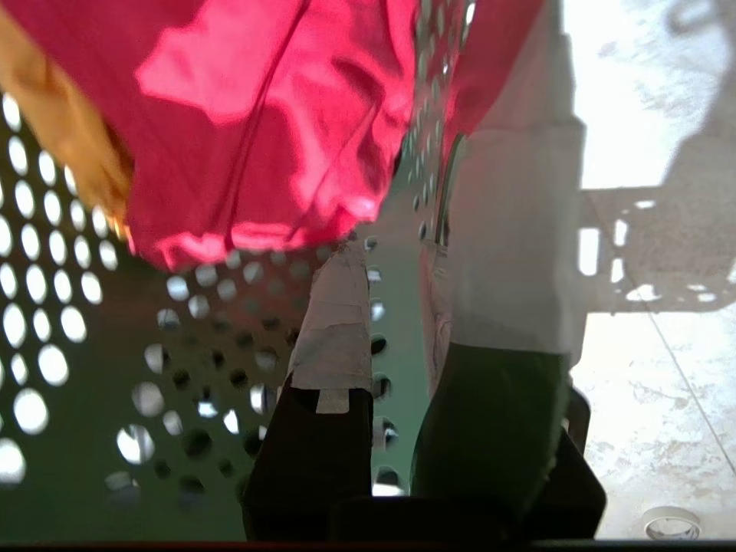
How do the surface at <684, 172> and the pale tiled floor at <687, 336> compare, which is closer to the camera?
Going with the surface at <684, 172>.
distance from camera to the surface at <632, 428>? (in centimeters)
Somewhere near 72.5 centimeters.
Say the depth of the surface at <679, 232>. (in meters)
Around 0.574 meters.
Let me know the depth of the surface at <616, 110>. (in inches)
Depth: 21.0 inches.
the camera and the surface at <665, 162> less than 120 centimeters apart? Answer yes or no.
Yes.
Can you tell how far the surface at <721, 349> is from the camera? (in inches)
The surface at <721, 349> sits about 24.9 inches away.
